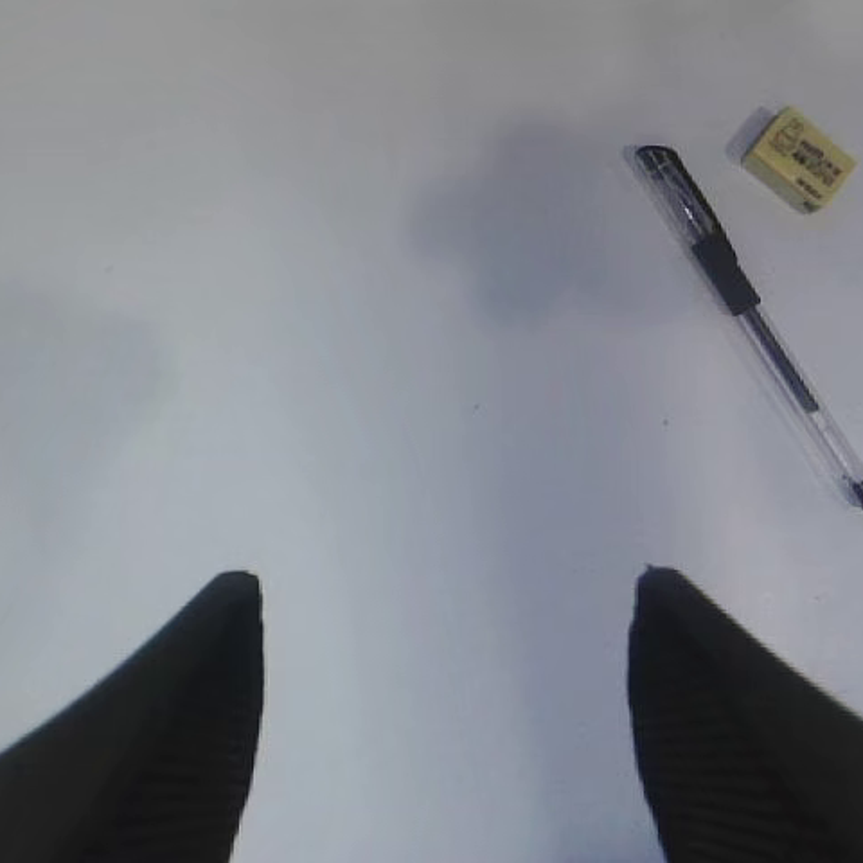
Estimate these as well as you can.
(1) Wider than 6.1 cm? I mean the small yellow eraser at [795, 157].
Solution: No
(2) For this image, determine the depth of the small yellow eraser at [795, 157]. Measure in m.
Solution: 0.310 m
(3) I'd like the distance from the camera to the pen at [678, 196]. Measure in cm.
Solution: 31.2 cm
